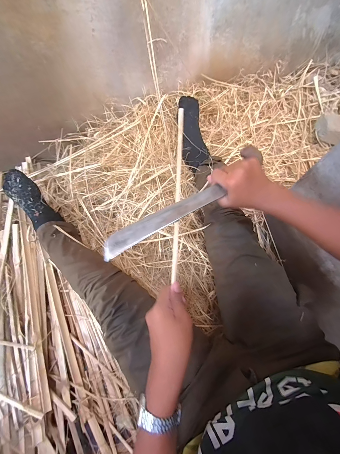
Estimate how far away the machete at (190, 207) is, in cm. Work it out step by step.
Edges: (104, 257), (261, 154)
True size: about 36.7 cm
Size in pixels = sqrt((261 - 104)^2 + (257 - 154)^2) = 188 px
Focal length: about 200 px
Depth = focal length * true size / size in pixels = 200 * 36.7 / 188 = 39.0 cm
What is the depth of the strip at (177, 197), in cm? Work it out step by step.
Edges: (180, 108), (174, 283)
True size: about 34.3 cm
Size in pixels = sqrt((180 - 174)^2 + (283 - 108)^2) = 175 px
Depth = focal length * true size / size in pixels = 200 * 34.3 / 175 = 39.2 cm
